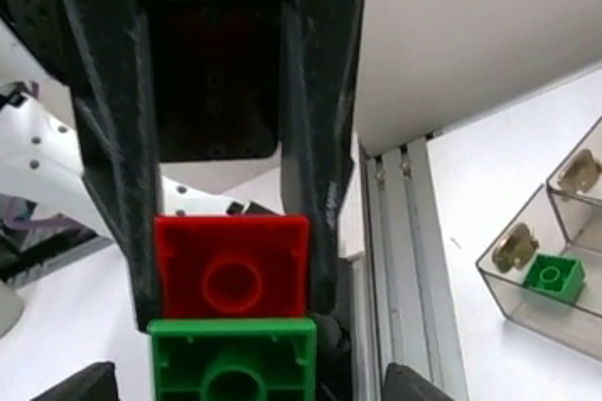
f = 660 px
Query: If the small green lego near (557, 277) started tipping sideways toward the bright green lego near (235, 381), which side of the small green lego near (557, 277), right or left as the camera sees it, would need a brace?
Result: left
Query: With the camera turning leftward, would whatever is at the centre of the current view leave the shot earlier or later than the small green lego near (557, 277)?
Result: later
